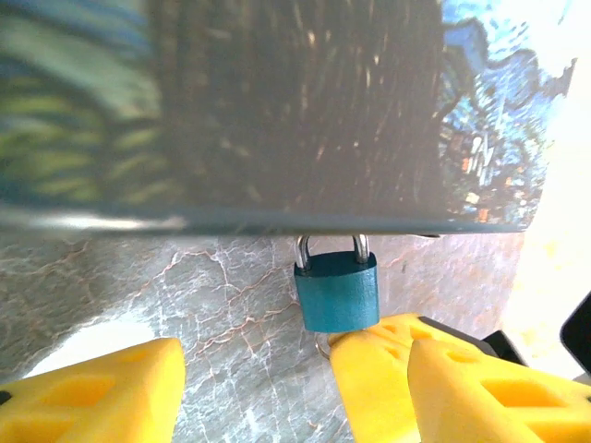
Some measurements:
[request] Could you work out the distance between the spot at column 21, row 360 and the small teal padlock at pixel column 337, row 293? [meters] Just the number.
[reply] 0.087
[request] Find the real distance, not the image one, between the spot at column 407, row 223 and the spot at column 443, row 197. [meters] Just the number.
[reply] 0.012
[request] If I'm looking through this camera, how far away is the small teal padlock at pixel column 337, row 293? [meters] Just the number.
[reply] 0.115
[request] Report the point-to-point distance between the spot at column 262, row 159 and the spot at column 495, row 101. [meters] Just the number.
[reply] 0.059
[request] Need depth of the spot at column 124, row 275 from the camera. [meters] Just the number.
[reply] 0.104
